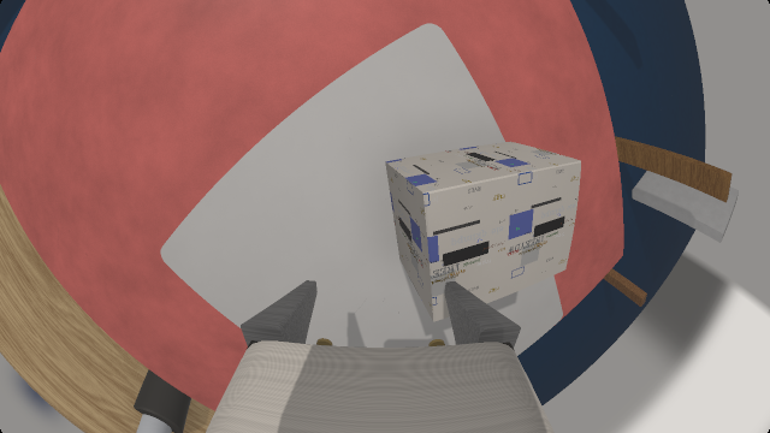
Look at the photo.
Query: Find the offset of the box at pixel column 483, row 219 from the fingertip point, expressed in the gripper frame.
Result: right by 5.0 centimeters, then up by 3.5 centimeters, then forward by 0.5 centimeters
Query: The spot at pixel column 314, row 57 is how far from the camera?
Result: ~15.0 centimeters
Query: Measure the gap from the fingertips to the spot at pixel column 342, row 254.
Result: ~7.6 centimeters
